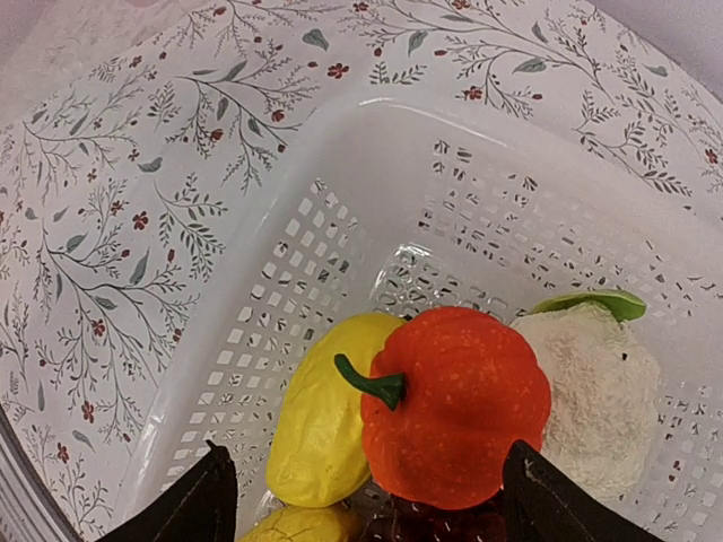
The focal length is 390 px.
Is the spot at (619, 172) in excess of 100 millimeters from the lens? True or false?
true
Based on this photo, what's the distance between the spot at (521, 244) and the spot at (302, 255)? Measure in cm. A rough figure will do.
11 centimeters
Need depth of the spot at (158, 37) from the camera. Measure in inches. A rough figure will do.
13 inches
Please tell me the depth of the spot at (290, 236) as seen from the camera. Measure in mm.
161 millimeters
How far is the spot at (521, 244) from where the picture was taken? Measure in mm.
190 millimeters
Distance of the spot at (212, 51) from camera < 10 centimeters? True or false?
false
